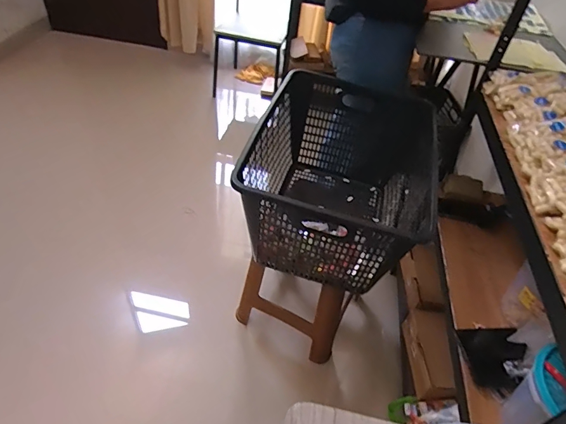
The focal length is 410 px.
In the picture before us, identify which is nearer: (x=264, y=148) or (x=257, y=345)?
(x=264, y=148)

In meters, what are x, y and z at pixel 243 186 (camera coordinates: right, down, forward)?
(-0.082, -0.054, 0.850)

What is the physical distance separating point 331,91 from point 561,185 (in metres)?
0.709

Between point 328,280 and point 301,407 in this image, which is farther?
point 328,280

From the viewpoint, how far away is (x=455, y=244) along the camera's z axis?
4.194ft

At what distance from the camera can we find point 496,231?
125.4cm

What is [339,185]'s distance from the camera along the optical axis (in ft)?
4.501

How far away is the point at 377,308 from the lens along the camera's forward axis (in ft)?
5.128

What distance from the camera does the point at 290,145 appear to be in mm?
1339

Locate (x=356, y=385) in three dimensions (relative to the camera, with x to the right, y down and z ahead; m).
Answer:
(0.287, 0.674, 1.574)

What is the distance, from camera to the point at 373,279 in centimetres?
97.8

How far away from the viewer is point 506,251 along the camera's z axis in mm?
1206

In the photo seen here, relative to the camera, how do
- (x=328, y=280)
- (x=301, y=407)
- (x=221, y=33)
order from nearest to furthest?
(x=301, y=407)
(x=328, y=280)
(x=221, y=33)

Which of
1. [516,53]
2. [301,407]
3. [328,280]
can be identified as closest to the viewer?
[301,407]

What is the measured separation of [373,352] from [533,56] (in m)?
1.167

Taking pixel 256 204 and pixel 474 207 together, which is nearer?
pixel 256 204

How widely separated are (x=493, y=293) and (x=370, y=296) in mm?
507

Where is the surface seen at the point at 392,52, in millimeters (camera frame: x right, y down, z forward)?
(405, -591, 1500)

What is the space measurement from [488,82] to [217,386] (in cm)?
165.5

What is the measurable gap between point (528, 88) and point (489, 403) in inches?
29.80

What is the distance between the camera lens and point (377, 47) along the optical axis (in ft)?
4.846

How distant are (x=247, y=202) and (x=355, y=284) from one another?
1.157ft

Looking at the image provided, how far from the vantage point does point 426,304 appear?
4.562 feet
